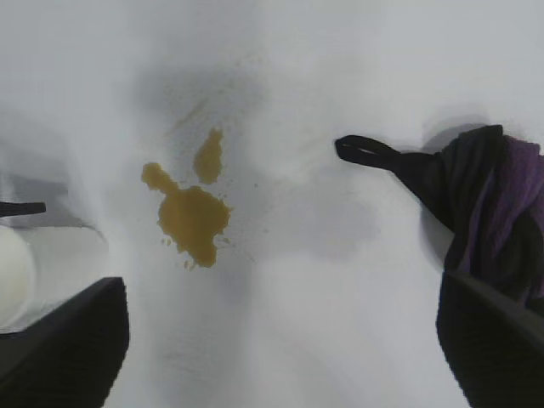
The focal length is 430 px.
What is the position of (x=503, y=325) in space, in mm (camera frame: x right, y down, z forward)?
(47, 27, 91)

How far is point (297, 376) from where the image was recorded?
0.292m

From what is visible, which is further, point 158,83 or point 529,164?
point 158,83

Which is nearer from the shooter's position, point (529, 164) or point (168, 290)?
point (529, 164)

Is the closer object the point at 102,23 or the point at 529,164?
the point at 529,164

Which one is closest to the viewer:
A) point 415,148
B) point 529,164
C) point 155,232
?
point 529,164

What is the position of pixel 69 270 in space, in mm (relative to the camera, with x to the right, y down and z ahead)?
(-144, 53, 308)

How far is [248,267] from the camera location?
0.308 meters

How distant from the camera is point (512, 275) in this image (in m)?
0.227

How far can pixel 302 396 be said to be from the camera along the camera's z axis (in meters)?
0.290

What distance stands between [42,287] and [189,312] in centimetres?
9.9

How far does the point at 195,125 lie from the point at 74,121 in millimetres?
112

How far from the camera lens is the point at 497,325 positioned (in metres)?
0.093

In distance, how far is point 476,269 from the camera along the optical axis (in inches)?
9.38

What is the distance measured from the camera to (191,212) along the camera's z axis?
325 mm

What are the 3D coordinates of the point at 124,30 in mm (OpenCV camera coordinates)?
(-120, -132, 352)

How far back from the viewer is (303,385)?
0.291 metres

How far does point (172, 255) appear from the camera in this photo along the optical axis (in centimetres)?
32.8

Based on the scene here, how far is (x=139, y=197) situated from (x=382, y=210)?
0.184 m

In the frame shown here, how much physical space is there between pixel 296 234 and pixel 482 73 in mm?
153

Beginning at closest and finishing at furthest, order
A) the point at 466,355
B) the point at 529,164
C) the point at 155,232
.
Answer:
the point at 466,355 < the point at 529,164 < the point at 155,232

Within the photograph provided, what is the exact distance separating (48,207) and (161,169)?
0.362 ft

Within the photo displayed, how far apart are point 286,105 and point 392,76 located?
0.073 metres
